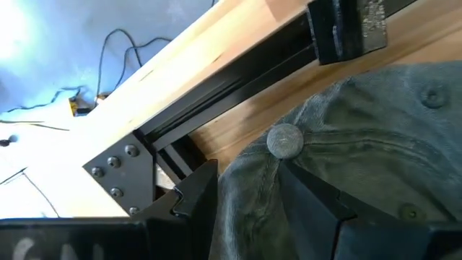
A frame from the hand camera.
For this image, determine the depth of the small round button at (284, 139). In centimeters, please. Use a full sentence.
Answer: The small round button at (284, 139) appears at a camera distance of 10.3 centimeters.
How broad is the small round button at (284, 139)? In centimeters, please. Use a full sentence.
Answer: The real-world width of the small round button at (284, 139) is close to 1.6 centimeters.
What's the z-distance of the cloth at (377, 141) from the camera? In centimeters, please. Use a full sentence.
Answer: Measured from the camera, the cloth at (377, 141) is 10.3 centimeters away.
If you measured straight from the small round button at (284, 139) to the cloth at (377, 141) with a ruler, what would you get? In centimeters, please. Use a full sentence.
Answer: The small round button at (284, 139) and the cloth at (377, 141) sit about 4.2 centimeters from each other.
